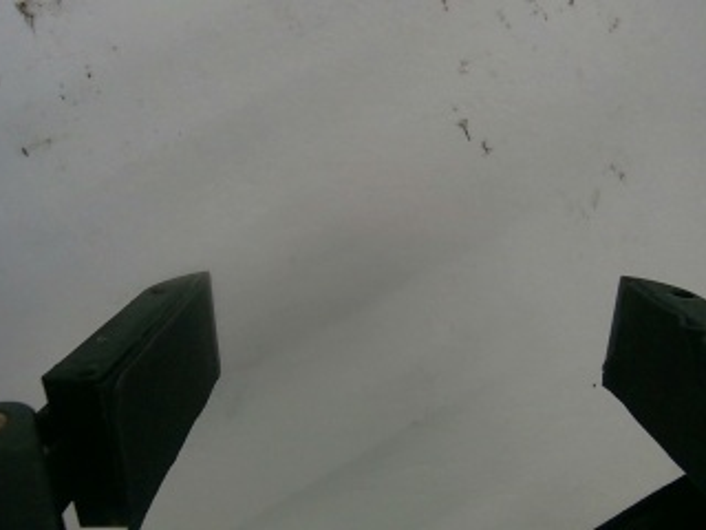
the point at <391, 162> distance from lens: 165 millimeters
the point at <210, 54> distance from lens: 157 millimeters
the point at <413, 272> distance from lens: 170 millimeters
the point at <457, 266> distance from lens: 171 millimeters
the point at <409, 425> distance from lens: 175 millimeters
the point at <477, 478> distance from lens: 180 millimeters
